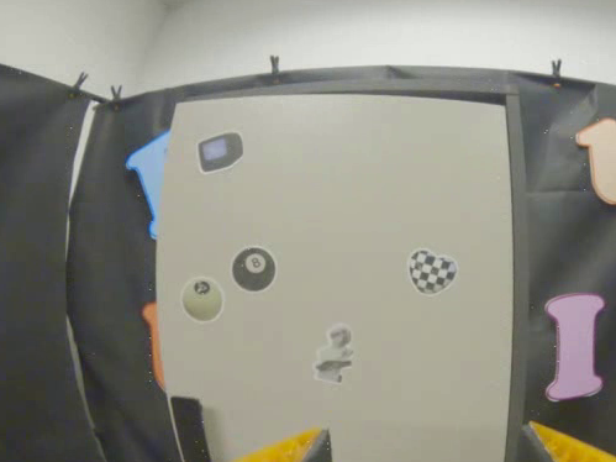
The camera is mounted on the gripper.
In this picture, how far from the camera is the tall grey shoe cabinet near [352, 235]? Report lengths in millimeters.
~372 millimeters
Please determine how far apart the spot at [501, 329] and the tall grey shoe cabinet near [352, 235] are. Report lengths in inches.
~7.1 inches
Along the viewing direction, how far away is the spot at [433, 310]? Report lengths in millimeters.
~351 millimeters
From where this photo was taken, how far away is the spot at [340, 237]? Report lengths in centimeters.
~37.4 centimeters
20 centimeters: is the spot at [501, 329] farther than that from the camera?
yes
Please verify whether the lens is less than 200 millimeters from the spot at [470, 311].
no
